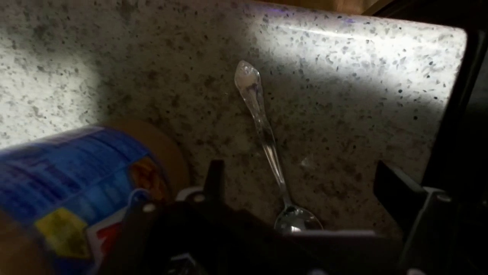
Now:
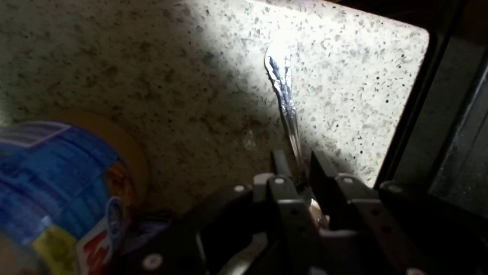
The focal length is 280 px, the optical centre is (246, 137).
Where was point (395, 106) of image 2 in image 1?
[428, 123]
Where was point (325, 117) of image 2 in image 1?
[338, 137]
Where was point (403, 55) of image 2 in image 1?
[431, 63]
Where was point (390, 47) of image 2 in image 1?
[413, 55]
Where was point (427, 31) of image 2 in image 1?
[465, 31]
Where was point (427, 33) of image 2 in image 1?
[463, 33]
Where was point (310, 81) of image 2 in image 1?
[317, 99]
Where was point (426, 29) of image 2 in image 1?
[462, 29]
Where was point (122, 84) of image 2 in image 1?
[135, 110]
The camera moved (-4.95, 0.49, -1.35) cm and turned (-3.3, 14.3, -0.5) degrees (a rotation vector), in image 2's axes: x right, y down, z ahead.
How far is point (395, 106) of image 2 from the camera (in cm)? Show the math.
Match in image 1: (428, 123)
Lens distortion: small
Without the rotation = (428, 123) rotated by (3.3, -14.3, 0.5) degrees = (342, 110)
Disparity in x = 342 - 395 = -53 px
Pixels from centre = 342 - 246 = 96 px
Depth = (focal length * move right - pixels from centre * move ahead) / disparity = (280 * (-4.95) - 96 * (-1.35)) / (-53) = (-1386 - (-129.6)) / (-53) = -1256.4 / (-53) = 23.7 cm
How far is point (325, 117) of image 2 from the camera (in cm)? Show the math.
Match in image 1: (338, 137)
Lens distortion: small
Without the rotation = (338, 137) rotated by (3.3, -14.3, 0.5) degrees = (265, 122)
Disparity in x = 265 - 325 = -60 px
Pixels from centre = 265 - 246 = 19 px
Depth = (focal length * move right - pixels from centre * move ahead) / disparity = (280 * (-4.95) - 19 * (-1.35)) / (-60) = (-1386 - (-25.65)) / (-60) = -1360.35 / (-60) = 22.7 cm
